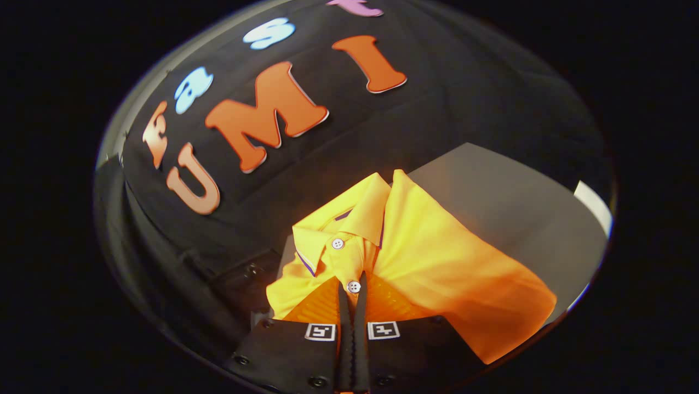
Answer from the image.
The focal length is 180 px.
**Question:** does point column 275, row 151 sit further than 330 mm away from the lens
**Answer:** yes

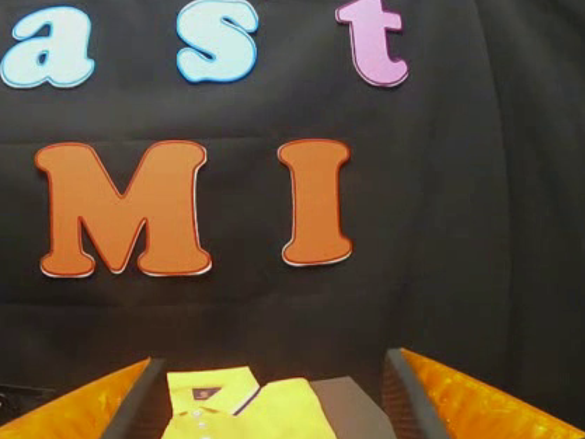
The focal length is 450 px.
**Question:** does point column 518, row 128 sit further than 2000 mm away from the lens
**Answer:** no

